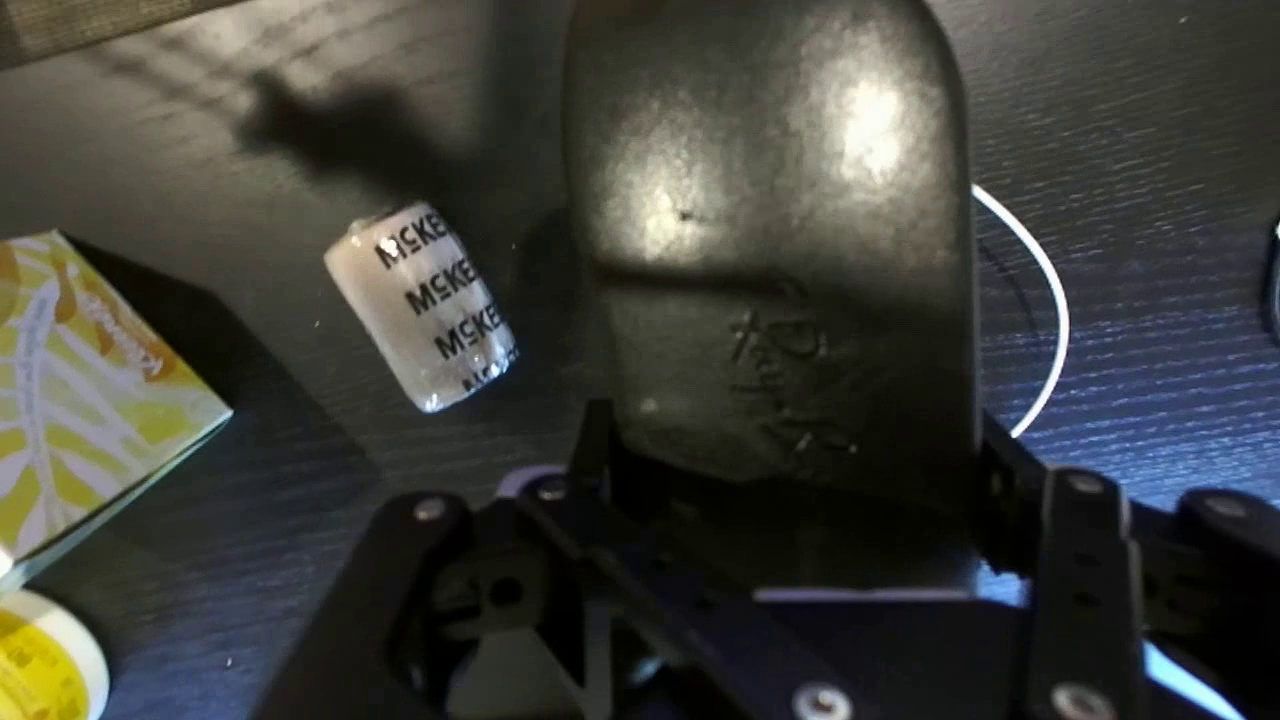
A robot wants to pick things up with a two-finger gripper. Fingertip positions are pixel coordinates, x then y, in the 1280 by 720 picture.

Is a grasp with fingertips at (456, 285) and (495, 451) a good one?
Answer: No

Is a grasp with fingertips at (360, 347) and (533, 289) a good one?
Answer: Yes

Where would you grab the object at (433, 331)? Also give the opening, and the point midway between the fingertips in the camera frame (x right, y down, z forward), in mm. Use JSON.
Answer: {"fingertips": [[350, 317], [530, 304]], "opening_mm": 80, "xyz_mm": [-89, -22, 319]}

